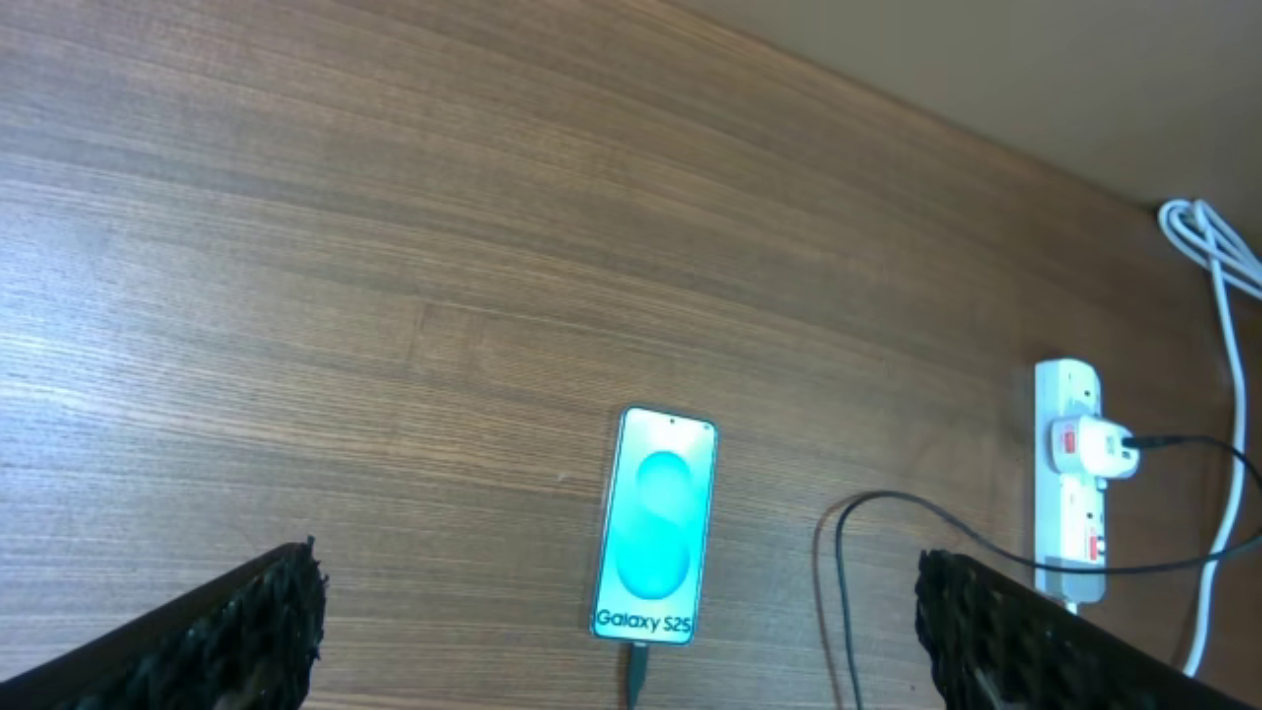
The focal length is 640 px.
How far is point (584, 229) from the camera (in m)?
0.45
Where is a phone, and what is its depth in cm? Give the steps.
Pixel: (645, 602)
Endpoints: (641, 639), (672, 414)
Size in the image = √((672 - 641)² + (639 - 414)²) = 227 px
Real size ≈ 14.4 cm
Distance from the camera = focal length × real size / size in the image = 640 × 14.4 / 227 = 40.6 cm
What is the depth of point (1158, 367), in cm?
65.7
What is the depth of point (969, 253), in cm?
58.3
